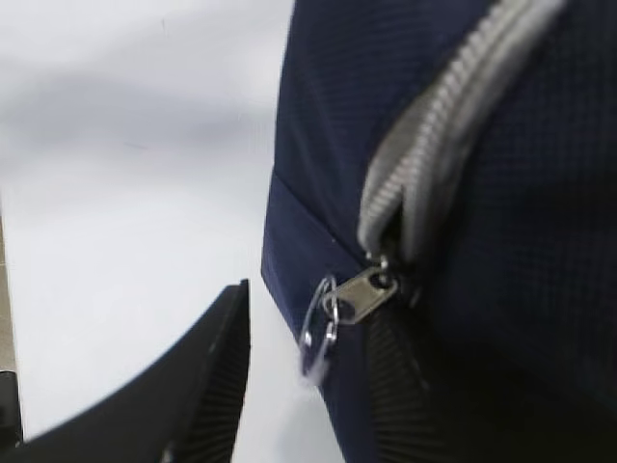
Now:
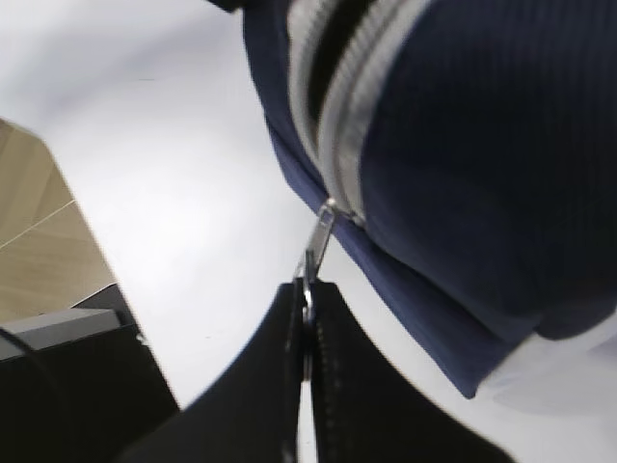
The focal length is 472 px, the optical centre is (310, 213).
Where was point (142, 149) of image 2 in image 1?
[98, 216]
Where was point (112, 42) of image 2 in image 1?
[103, 105]
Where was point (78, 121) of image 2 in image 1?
[35, 170]
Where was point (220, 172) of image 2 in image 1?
[181, 261]
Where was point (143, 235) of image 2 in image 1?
[64, 315]
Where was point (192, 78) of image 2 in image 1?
[178, 158]
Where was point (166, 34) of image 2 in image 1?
[163, 111]
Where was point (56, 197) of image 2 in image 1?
out of view
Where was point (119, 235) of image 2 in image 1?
[34, 309]
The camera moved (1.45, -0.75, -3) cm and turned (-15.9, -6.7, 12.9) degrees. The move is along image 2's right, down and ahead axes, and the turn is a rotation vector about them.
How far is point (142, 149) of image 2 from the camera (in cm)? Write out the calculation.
Match in image 1: (98, 216)
Lens distortion: small
With the camera's turn undone = (98, 216) rotated by (15.9, 6.7, -12.9) degrees = (148, 127)
Disparity in y = 127 - 149 = -22 px
Pixels from centre = 127 - 213 = -86 px
Depth = (focal length · move down - pixels from centre · move ahead) / disparity = (472 · (-0.75) - (-86) · (-3)) / (-22) = (-354 - 258) / (-22) = -612 / (-22) = 27.8 cm
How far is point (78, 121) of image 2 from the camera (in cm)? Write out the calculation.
Match in image 1: (35, 170)
Lens distortion: small
With the camera's turn undone = (35, 170) rotated by (15.9, 6.7, -12.9) degrees = (77, 97)
Disparity in y = 97 - 121 = -24 px
Pixels from centre = 97 - 213 = -116 px
Depth = (focal length · move down - pixels from centre · move ahead) / disparity = (472 · (-0.75) - (-116) · (-3)) / (-24) = (-354 - 348) / (-24) = -702 / (-24) = 29.2 cm
